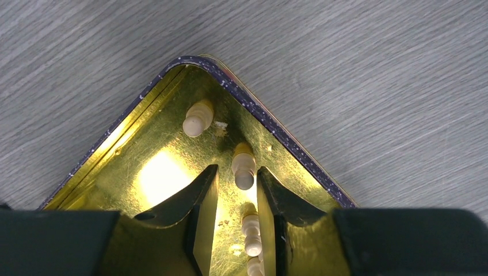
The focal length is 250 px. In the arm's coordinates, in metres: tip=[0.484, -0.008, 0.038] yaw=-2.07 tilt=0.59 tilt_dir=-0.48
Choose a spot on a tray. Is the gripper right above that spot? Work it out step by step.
Tray: pixel (276, 128)
Where the gripper would land: (236, 171)
Gap right in the picture ≈ 0.018 m
Gap up in the picture ≈ 0.034 m
Picture right, in the arm's axes = (cos(yaw), sin(yaw)) = (cos(-2.07), sin(-2.07)) = (-0.479, -0.878)
Picture up, in the arm's axes = (-sin(yaw), cos(yaw)) = (0.878, -0.479)
Move = gap right × picture right + gap up × picture up = 0.018 × (-0.479, -0.878) + 0.034 × (0.878, -0.479) = (0.021, -0.032) m
New position = tip + move = (0.484, -0.008) + (0.021, -0.032) = (0.505, -0.040) m
Length of the move = √(0.021² + (-0.032)²) = 0.038 m
Lined up (within 0.02 m)? 0.038 ≥ 0.02, so no
